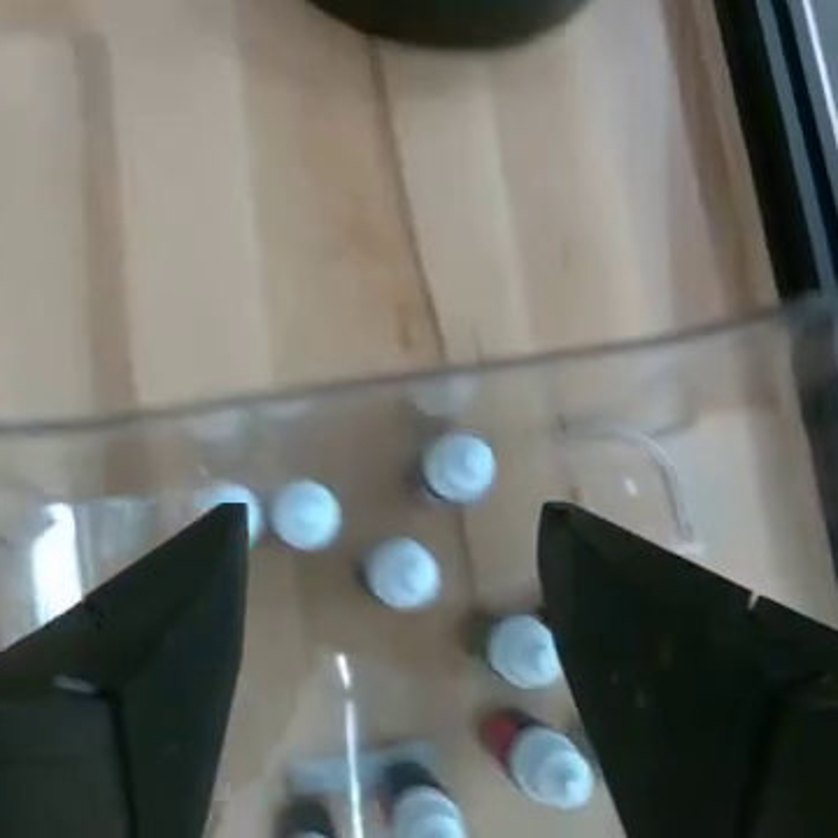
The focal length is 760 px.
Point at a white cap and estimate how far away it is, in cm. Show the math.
Position in the image: (303, 508)
Opposite edges: (271, 515), (341, 515)
Size in the image = 341 - 271 = 70 px
Real size: about 1.8 cm
Depth = focal length * real size / size in the image = 760 * 1.8 / 70 = 19.5 cm
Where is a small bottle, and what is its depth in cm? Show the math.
Position in the image: (536, 753)
Opposite edges: (515, 782), (562, 734)
Size in the image = sqrt((562 - 515)^2 + (782 - 734)^2) = 67 px
Real size: about 1.8 cm
Depth = focal length * real size / size in the image = 760 * 1.8 / 67 = 20.4 cm
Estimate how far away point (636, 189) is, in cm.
27.2
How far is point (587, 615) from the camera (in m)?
0.090
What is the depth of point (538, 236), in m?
0.265
